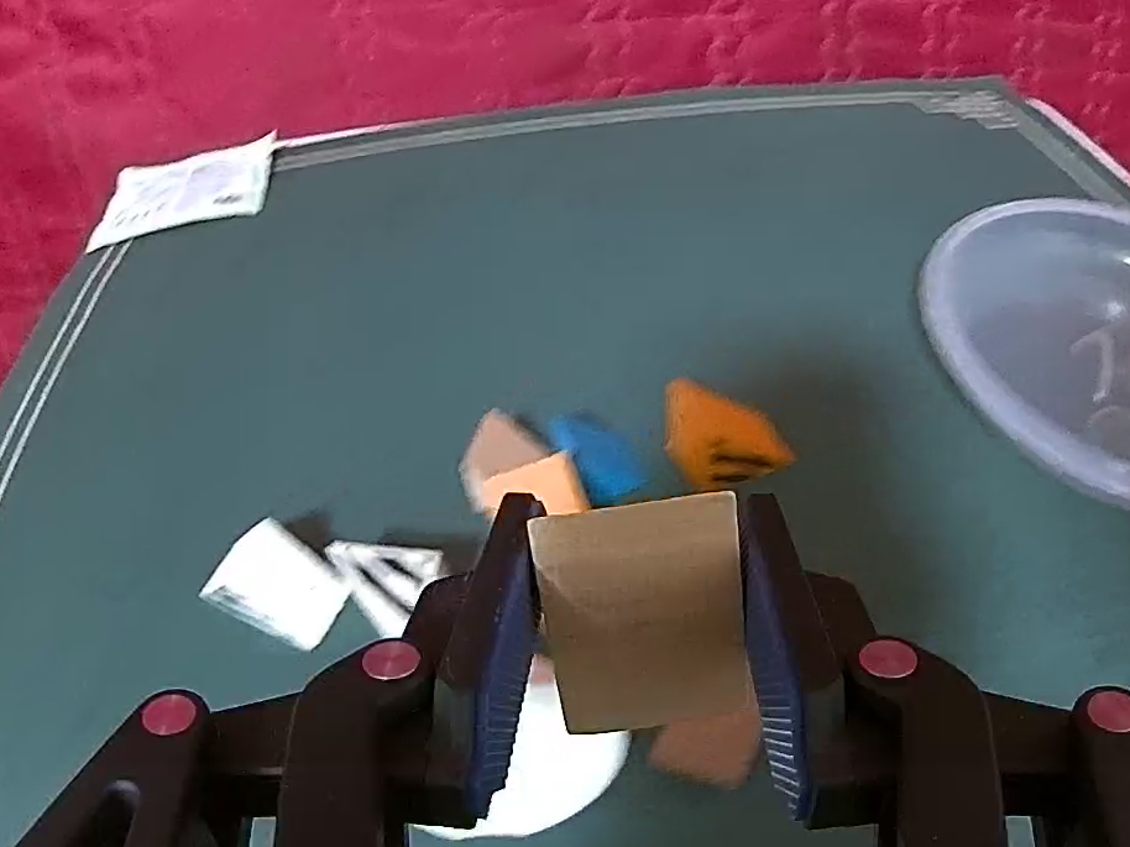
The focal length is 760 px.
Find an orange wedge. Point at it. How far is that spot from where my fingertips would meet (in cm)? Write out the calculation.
Where the fingertips would meet: at (643, 512), depth ≈ 13.1 cm
Orange wedge: at (721, 443), depth ≈ 27.4 cm
Ahead = object depth - fingertip depth = 27.4 - 13.1 = 14.3 cm
Right of the fingertips ≈ 2.8 cm
Down from the fingertips ≈ 1.2 cm
Total distance = √(ahead² + right² + down²) = √(14.3² + 2.8² + 1.2²) = 14.6 cm
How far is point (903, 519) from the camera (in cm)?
27.5
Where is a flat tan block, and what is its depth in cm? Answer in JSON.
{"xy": [648, 604], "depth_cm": 10.5}
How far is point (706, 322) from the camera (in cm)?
37.1
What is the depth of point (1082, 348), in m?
0.342
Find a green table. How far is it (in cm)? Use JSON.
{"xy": [393, 339], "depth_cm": 36.5}
